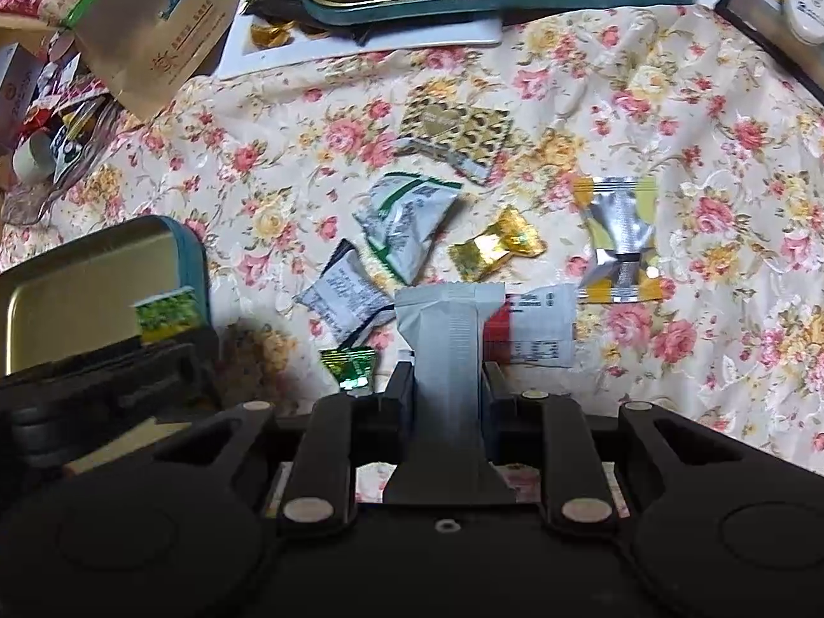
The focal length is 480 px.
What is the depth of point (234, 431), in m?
0.078
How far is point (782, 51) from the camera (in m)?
0.281
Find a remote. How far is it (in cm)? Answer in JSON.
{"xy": [819, 23], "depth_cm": 22.1}
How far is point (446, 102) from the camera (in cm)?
29.4
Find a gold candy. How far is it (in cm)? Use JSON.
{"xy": [476, 258], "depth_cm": 27.9}
